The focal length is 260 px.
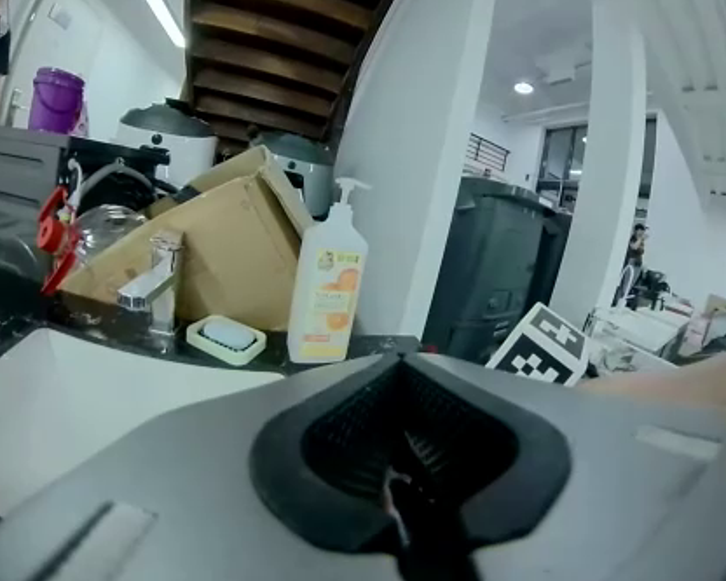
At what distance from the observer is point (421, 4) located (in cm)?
86.6

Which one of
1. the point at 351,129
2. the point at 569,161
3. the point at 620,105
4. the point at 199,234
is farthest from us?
the point at 569,161

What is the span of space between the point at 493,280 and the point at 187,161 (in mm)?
1498

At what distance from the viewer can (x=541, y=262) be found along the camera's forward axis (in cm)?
126.7

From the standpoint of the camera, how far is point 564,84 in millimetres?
3147

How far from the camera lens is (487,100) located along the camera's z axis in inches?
156.77

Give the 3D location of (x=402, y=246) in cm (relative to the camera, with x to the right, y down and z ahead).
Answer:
(13.8, -15.4, 92.3)

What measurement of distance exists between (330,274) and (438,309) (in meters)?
0.771

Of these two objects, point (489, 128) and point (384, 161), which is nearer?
point (384, 161)

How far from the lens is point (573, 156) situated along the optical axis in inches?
156.36

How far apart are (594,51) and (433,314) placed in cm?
166.6

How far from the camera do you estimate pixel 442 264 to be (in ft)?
3.473

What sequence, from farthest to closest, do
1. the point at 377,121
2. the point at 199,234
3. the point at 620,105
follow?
the point at 377,121
the point at 620,105
the point at 199,234

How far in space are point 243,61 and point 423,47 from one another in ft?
4.548

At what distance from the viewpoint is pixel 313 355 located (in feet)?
1.472

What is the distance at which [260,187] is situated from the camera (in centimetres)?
38.2

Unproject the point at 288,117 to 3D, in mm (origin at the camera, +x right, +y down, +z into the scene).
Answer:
(-702, -1468, 1978)

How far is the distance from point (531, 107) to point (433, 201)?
18.692ft

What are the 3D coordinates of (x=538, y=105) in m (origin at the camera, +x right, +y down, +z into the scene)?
(3.620, -3.761, 3.828)

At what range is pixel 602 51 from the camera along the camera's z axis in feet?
2.126

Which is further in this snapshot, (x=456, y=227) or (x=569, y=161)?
(x=569, y=161)

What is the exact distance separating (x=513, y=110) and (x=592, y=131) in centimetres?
473.2

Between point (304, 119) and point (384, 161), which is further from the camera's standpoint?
point (304, 119)
